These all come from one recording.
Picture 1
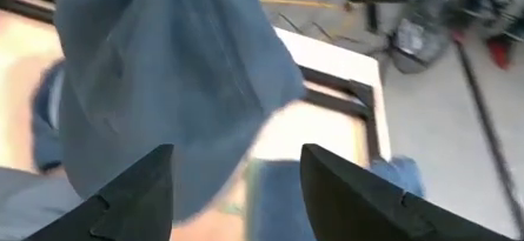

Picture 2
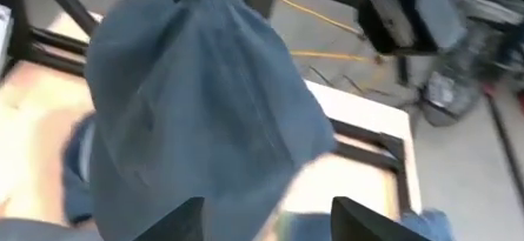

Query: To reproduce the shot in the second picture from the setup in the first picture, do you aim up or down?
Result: up
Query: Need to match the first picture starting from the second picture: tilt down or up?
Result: down
